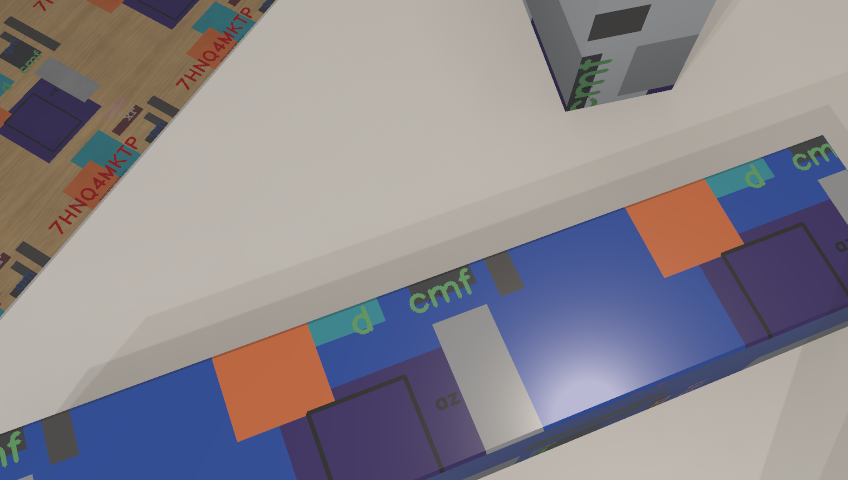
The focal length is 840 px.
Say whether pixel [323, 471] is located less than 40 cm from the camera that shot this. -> Yes
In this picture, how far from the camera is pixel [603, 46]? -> About 23.6 cm
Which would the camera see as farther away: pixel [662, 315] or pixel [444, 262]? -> Pixel [444, 262]
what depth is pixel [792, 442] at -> About 22.2 cm
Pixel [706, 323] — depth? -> About 19.5 cm
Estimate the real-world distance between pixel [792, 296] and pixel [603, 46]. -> About 8.6 cm
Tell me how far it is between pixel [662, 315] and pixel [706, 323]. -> About 1.0 cm
